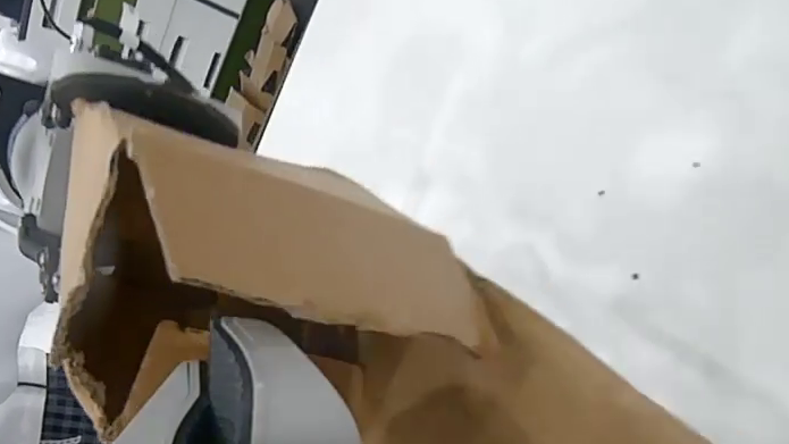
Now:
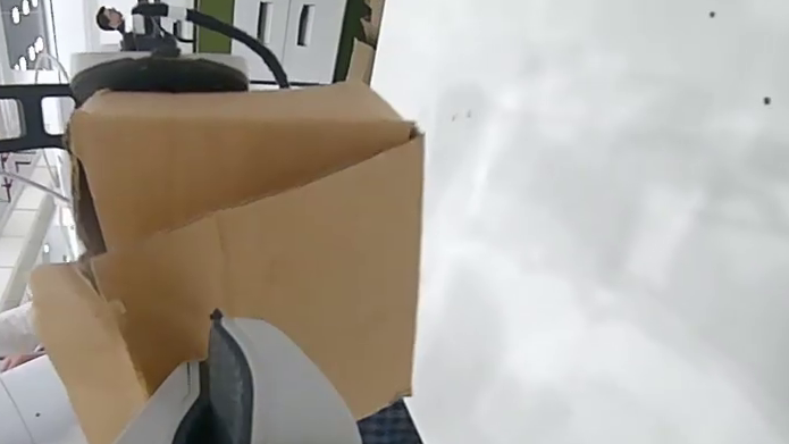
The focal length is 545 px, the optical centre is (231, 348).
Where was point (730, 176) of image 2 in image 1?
[591, 324]
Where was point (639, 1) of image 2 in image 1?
[536, 160]
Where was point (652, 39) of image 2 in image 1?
[542, 194]
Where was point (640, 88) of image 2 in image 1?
[526, 231]
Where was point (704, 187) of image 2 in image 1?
[568, 327]
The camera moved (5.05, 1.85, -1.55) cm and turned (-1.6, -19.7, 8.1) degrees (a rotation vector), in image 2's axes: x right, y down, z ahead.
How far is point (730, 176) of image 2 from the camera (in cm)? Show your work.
Match in image 1: (591, 324)
Lens distortion: too large to triangulate
Estimated depth ~ 19.3 cm
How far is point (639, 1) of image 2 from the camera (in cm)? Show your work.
Match in image 1: (536, 160)
Lens distortion: too large to triangulate
Estimated depth ~ 22.9 cm
